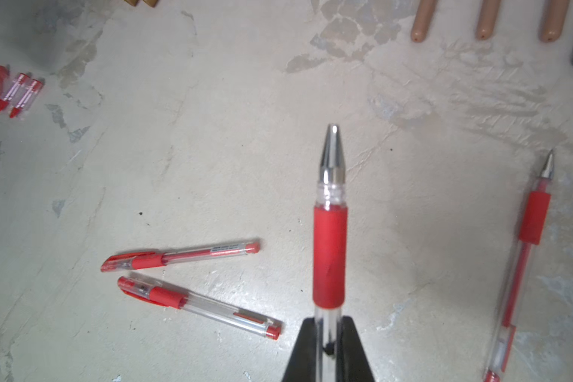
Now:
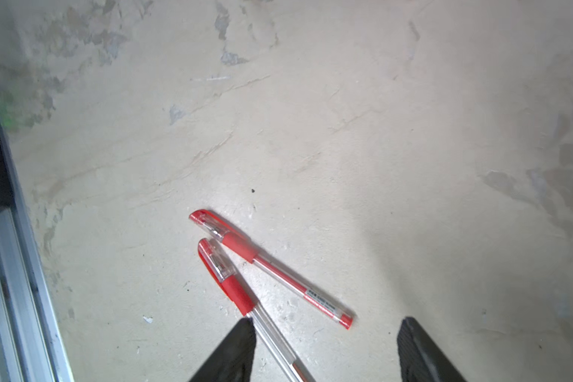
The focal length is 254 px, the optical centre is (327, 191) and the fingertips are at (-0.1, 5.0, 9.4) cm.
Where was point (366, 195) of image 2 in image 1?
[218, 148]
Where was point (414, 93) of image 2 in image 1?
[210, 54]
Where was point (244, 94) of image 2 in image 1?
[99, 151]
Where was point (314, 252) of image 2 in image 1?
[207, 220]
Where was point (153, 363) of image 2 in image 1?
out of view
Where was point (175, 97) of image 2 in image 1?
[52, 195]
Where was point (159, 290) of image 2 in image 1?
[114, 348]
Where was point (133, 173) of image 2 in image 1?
[49, 277]
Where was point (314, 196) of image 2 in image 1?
[184, 179]
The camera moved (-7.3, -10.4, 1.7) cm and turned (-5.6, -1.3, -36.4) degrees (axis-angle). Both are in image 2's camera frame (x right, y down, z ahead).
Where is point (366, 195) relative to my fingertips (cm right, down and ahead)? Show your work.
Same point in image 1: (218, 148)
Lens distortion: small
Without the rotation = (218, 148) rotated by (5.6, 1.3, 36.4) degrees = (276, 67)
Disparity in y = 67 − 195 = -128 px
Pixels from centre = 67 − 191 = -124 px
Depth = (focal length × move down − pixels from centre × move ahead) ÷ disparity = (254 × (-10.4) − (-124) × 1.7) ÷ (-128) = (-2641.6 − (-210.8)) ÷ (-128) = -2430.8 ÷ (-128) = 19.0 cm
Right of the camera = (x − centre x) × depth ÷ focal length = (366 − 327) × 19.0 ÷ 254 = 2.9 cm
Down from the camera = (y − centre y) × depth ÷ focal length = (195 − 191) × 19.0 ÷ 254 = 0.3 cm
Offset = (right, down, depth) − fingertips = (2.9, 0.3, 19.0) − (-0.1, 5.0, 9.4) = (3.0, -4.7, 9.6) cm
Is that point where the fingertips would close? no
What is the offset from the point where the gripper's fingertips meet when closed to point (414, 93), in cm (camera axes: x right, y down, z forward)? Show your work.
Same point in image 1: (210, 54)
Lens distortion: small
Without the rotation = (210, 54) rotated by (5.6, 1.3, 36.4) degrees = (327, -23)
Disparity in y = -23 − 93 = -116 px
Pixels from centre = -23 − 191 = -214 px
Depth = (focal length × move down − pixels from centre × move ahead) ÷ disparity = (254 × (-10.4) − (-214) × 1.7) ÷ (-116) = (-2641.6 − (-363.8)) ÷ (-116) = -2277.8 ÷ (-116) = 19.6 cm
Right of the camera ≈ 6.8 cm
Down from the camera ≈ -7.1 cm
Offset = (right, down, depth) − fingertips = (6.8, -7.1, 19.6) − (-0.1, 5.0, 9.4) = (6.9, -12.1, 10.2) cm
Is that point where the fingertips would close? no
